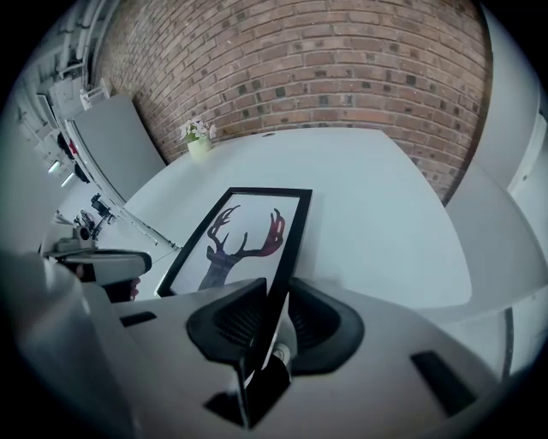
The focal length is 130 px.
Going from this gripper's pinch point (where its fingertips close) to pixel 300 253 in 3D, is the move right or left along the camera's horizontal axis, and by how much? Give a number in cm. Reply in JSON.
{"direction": "right", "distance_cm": 3.3}

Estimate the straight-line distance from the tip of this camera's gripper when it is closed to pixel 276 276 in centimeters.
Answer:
2.5

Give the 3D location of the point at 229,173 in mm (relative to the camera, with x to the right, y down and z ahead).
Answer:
(-128, -111, 319)

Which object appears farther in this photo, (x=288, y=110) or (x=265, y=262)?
(x=288, y=110)

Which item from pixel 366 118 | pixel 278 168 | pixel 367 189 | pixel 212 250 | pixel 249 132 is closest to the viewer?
pixel 212 250

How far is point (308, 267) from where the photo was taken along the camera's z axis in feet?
0.43

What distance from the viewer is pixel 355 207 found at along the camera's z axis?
0.555 ft

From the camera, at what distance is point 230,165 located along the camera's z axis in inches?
13.96

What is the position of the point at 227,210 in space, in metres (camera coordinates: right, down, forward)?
(-0.085, -0.009, 0.205)

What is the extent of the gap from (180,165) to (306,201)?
720 millimetres

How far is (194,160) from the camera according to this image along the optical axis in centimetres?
52.0

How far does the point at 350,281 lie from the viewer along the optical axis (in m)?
0.11

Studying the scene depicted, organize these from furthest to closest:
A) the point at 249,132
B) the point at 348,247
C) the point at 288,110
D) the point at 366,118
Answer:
1. the point at 249,132
2. the point at 288,110
3. the point at 366,118
4. the point at 348,247

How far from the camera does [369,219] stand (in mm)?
152

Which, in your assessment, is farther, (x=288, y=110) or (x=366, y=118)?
(x=288, y=110)

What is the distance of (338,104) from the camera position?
0.40 m

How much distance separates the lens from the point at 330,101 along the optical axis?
39.9 centimetres

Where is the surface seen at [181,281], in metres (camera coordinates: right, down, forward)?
(-0.133, 0.090, 0.139)

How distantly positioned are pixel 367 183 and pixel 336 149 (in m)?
0.16

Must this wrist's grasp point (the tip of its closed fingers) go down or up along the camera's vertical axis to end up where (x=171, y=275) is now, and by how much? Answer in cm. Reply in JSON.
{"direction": "down", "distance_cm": 3.4}

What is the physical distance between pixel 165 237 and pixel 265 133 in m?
0.59

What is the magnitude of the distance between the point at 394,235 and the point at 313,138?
38.8 cm

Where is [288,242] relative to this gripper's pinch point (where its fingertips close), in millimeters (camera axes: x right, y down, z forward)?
(18, -22, 40)

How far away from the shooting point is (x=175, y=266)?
152 mm

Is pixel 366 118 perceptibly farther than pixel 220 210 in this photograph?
Yes

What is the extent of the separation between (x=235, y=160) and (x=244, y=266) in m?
0.34

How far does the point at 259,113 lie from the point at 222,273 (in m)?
0.68
